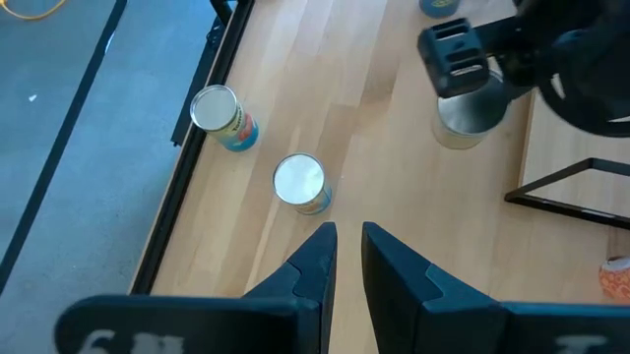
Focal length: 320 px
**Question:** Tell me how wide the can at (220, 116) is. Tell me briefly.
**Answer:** In reality, the can at (220, 116) is 6.2 cm wide.

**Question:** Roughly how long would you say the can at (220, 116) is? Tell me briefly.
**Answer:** At full length, the can at (220, 116) measures close to 11.3 cm.

